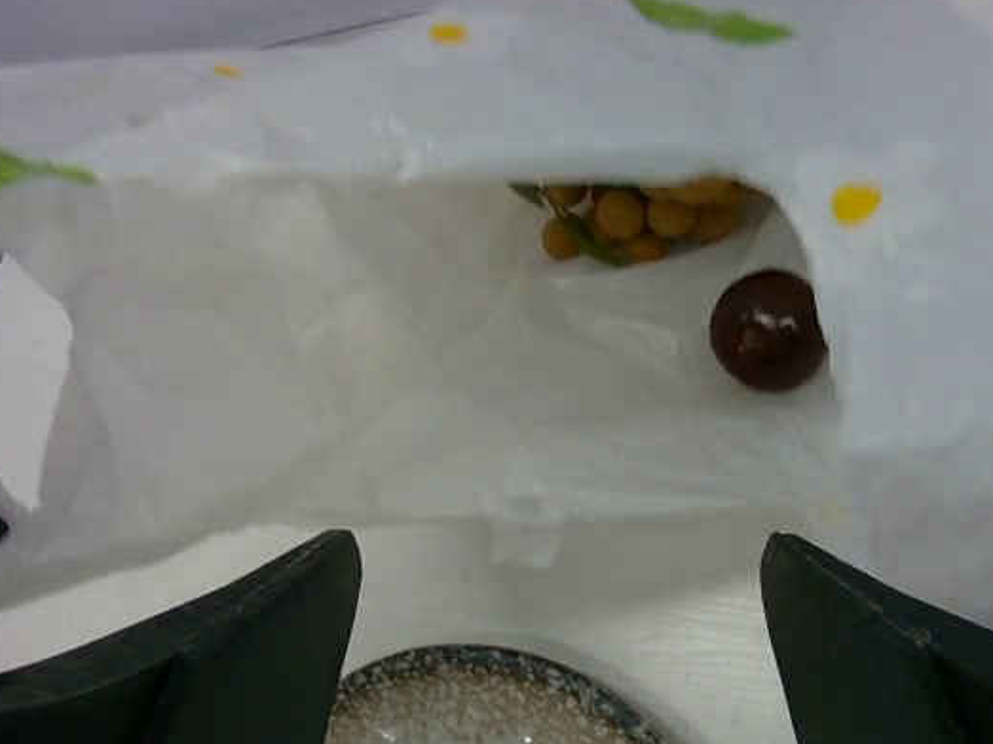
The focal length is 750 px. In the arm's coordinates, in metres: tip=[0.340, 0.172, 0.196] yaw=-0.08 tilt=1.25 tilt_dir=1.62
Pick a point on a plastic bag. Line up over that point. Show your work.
Plastic bag: pixel (523, 378)
Spot straight below the gripper: (736, 644)
Gap right in the image ≈ -0.102 m
Gap up in the image ≈ 0.142 m
Image right, in the arm's axes = (cos(yaw), sin(yaw)) = (cos(-0.08), sin(-0.08)) = (0.997, -0.080)
Image up, in the arm's axes = (-sin(yaw), cos(yaw)) = (0.080, 0.997)
Move = gap right × image right + gap up × image up = -0.102 × (0.997, -0.080) + 0.142 × (0.080, 0.997) = (-0.090, 0.150) m
Target = tip + move = (0.340, 0.172) + (-0.090, 0.150) = (0.250, 0.322) m
Distance to move = √((-0.090)² + 0.150²) = 0.175 m
Lined up before moving (within 0.02 m)? 0.175 ≥ 0.02, so no
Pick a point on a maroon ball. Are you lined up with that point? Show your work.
Maroon ball: pixel (768, 342)
Spot straight below the gripper: (736, 644)
Gap right in the image ≈ 0.031 m
Gap up in the image ≈ 0.117 m
Image right, in the arm's axes = (cos(yaw), sin(yaw)) = (cos(-0.08), sin(-0.08)) = (0.997, -0.080)
Image up, in the arm's axes = (-sin(yaw), cos(yaw)) = (0.080, 0.997)
Move = gap right × image right + gap up × image up = 0.031 × (0.997, -0.080) + 0.117 × (0.080, 0.997) = (0.040, 0.114) m
Target = tip + move = (0.340, 0.172) + (0.040, 0.114) = (0.380, 0.286) m
Distance to move = √(0.040² + 0.114²) = 0.121 m
Lined up (within 0.02 m)? 0.121 ≥ 0.02, so no
